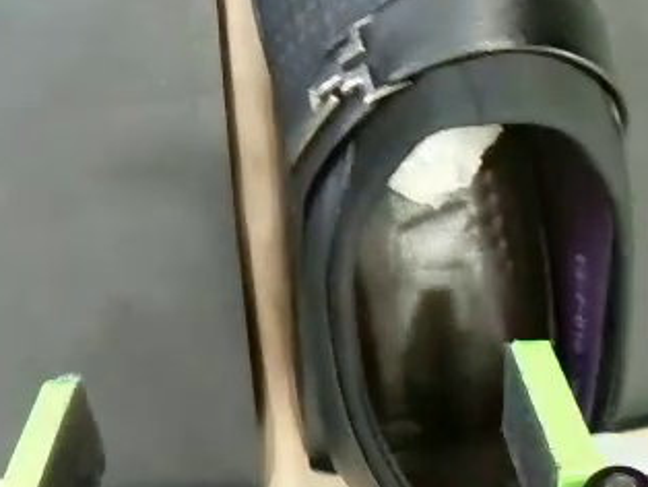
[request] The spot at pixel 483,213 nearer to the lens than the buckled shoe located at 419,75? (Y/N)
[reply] N
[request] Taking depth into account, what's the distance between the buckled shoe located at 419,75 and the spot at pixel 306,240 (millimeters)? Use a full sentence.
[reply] In the real scene, the buckled shoe located at 419,75 and the spot at pixel 306,240 are separated by 46 millimeters, point to point.
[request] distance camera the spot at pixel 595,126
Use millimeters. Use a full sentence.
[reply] The camera sees the spot at pixel 595,126 at a depth of 143 millimeters.
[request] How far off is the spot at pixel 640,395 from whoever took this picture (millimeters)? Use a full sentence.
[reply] In camera coordinates, the spot at pixel 640,395 has a depth of 259 millimeters.
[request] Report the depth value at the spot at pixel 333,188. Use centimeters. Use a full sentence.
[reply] The spot at pixel 333,188 sits 15.9 centimeters from the camera.
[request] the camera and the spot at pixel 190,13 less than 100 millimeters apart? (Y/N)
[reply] N
